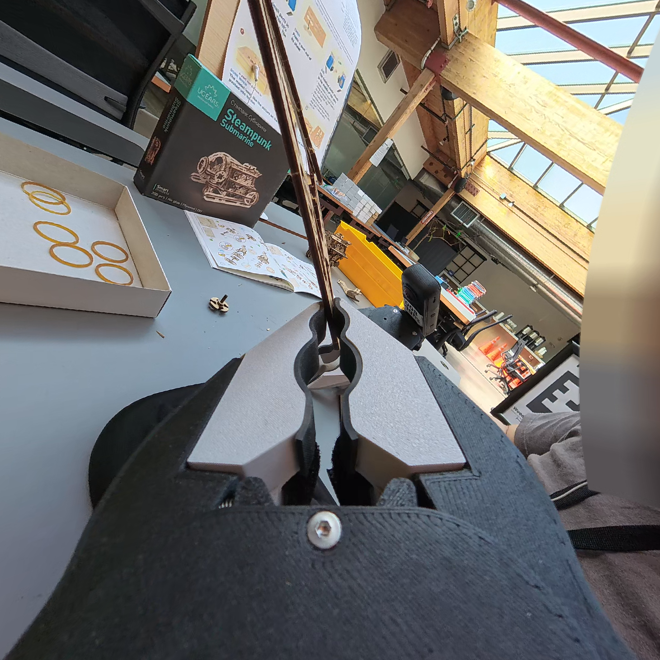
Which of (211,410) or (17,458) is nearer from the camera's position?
(211,410)

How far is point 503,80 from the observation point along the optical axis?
150.94 inches

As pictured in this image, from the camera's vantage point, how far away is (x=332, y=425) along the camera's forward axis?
311mm

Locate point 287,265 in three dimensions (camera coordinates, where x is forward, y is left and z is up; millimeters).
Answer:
(552, 80, 121)

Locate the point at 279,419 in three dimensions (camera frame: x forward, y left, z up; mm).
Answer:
(75, 13, -23)

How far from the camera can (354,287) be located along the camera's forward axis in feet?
2.671

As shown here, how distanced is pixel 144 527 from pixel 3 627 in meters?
0.118

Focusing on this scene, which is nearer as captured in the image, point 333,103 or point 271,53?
point 271,53

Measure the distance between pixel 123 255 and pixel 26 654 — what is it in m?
0.307

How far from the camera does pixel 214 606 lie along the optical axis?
0.042 metres

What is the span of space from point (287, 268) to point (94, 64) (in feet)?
3.664

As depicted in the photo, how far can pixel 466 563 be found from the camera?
0.046 metres

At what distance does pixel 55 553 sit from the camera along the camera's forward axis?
0.125 metres

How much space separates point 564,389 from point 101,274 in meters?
1.028

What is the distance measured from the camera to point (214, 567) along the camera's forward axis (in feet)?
0.151

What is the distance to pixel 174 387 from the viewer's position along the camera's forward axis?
218mm
